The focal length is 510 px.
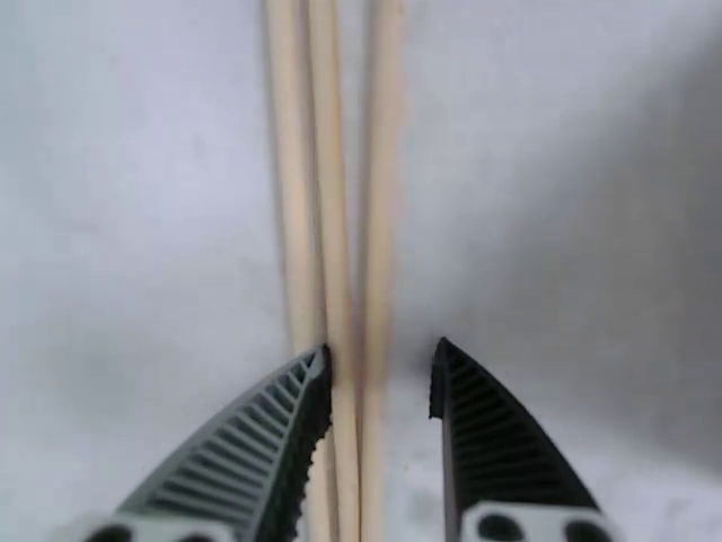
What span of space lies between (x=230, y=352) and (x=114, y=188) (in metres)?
0.05

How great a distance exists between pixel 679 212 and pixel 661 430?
0.06 m

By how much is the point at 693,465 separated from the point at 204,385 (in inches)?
5.48

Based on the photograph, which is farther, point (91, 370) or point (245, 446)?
point (91, 370)

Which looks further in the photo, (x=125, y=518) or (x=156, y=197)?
(x=156, y=197)

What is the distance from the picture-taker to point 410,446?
0.15 metres

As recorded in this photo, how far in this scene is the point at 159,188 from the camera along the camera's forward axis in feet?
0.41

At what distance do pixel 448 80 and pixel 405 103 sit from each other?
10mm

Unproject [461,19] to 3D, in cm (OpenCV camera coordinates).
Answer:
(2.3, -5.3, 10.9)

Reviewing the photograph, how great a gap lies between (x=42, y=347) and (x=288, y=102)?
0.10 m

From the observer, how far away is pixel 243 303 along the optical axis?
0.14 metres

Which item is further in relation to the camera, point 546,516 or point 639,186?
point 639,186

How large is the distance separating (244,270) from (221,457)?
0.172ft

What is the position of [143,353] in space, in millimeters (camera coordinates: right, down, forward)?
(-58, 24, 143)

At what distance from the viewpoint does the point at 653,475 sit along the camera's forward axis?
0.476 feet

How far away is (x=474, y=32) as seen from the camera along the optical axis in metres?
0.11

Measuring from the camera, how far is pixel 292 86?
0.377 ft

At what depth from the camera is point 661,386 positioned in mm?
136

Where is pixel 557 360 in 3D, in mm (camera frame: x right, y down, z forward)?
(54, 24, 135)

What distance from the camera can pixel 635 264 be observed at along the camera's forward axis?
0.12 metres

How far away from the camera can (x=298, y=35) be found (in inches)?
4.42
